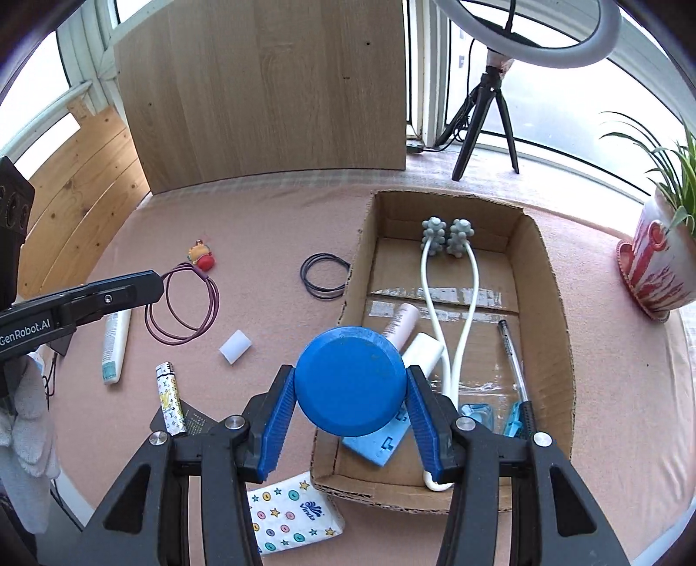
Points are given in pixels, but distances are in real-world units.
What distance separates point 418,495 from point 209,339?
0.241 m

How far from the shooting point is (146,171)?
0.415m

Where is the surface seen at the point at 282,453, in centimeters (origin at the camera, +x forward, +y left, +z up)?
(19.1, 5.5, -12.4)

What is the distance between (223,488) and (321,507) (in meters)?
0.135

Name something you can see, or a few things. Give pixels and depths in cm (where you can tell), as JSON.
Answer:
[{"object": "tissue pack", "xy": [291, 518], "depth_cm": 13.9}, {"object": "pen", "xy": [513, 362], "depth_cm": 19.3}, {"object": "lighter", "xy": [169, 399], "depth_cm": 20.9}, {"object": "white cap", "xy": [235, 346], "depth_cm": 23.5}, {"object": "round blue lid", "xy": [348, 381], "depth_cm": 11.0}, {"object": "white massager", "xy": [473, 285]}]

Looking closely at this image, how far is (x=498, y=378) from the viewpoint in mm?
200

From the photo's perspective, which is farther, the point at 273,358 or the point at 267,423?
the point at 273,358

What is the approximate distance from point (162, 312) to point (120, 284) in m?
0.196

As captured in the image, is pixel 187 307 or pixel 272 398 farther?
pixel 187 307

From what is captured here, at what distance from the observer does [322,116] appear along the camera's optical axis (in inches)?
12.92

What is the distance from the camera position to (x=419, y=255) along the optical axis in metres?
0.275

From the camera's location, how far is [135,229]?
397 mm

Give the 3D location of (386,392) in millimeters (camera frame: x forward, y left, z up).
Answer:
(109, -16, -38)

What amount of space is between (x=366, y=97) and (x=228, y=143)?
0.245 metres

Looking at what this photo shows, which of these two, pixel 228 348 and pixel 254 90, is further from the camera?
pixel 254 90

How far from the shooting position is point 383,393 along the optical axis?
10.8cm

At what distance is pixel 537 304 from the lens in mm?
197

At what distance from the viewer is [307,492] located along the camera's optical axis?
0.151 m
